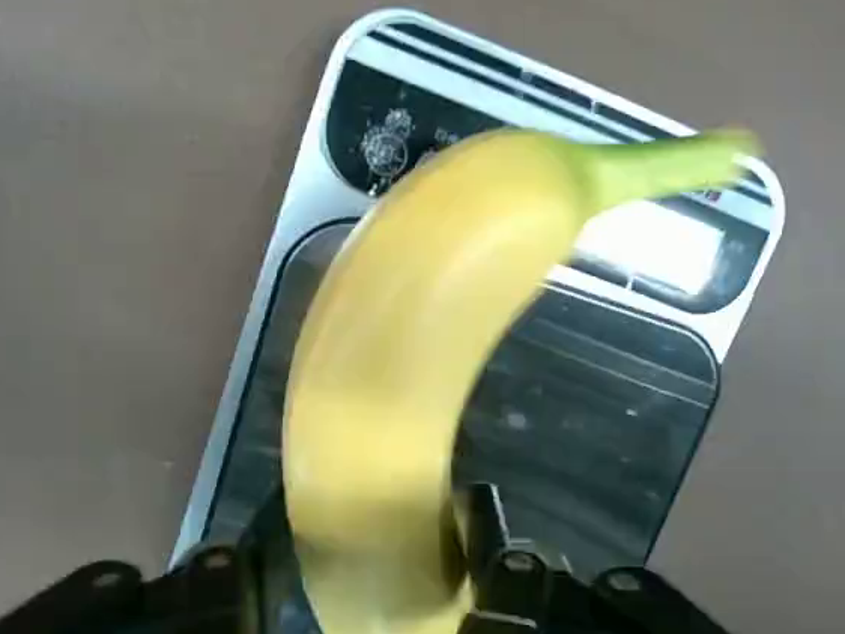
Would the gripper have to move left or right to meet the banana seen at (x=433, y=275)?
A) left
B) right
B
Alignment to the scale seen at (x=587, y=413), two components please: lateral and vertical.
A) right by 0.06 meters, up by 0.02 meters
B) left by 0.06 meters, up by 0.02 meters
A
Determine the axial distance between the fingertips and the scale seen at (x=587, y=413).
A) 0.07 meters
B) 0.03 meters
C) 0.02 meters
B
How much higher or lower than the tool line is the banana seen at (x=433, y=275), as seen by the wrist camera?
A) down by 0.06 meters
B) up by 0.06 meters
B
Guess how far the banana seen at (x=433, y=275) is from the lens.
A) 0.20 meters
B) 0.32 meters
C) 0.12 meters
C
